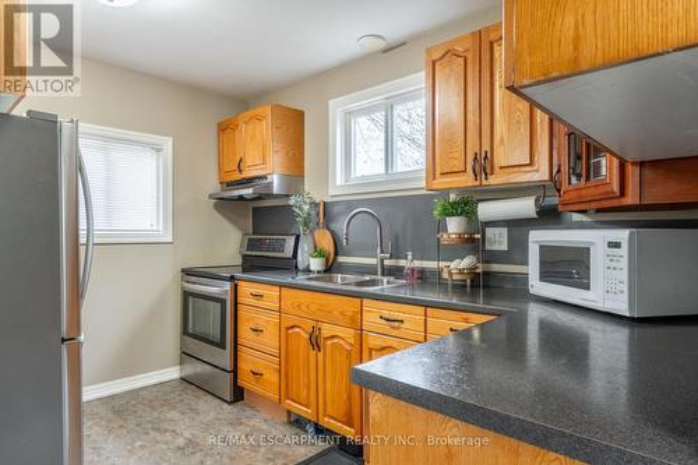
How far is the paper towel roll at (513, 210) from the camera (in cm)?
205.7
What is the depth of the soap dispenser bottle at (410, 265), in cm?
259.8
